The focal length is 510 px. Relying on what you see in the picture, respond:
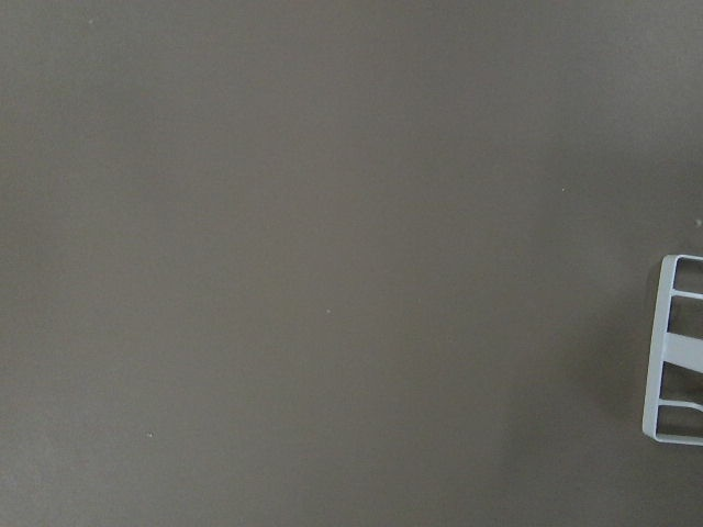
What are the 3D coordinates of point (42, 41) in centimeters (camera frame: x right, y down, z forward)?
(-21.0, -15.3, 34.5)

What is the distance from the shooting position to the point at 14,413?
1.140 ft

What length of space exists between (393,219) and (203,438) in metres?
0.20

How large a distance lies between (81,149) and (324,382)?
0.754 ft

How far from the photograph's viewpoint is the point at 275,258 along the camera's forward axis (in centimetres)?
35.3

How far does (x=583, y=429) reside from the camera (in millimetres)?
362

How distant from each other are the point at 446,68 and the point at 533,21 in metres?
0.07

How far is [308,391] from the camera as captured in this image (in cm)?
35.5

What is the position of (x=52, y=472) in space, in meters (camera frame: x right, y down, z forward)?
(-0.206, 0.142, 0.349)

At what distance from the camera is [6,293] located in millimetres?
346

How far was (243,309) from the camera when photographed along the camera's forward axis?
1.156 ft

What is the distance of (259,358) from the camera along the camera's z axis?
1.160ft

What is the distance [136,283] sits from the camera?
35.0 cm

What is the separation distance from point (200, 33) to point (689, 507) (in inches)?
18.98

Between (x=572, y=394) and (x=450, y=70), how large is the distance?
24.4 cm

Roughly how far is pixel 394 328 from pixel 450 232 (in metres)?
0.08

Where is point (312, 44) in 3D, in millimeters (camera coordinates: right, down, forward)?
(-27, -153, 352)

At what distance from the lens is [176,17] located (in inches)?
13.71
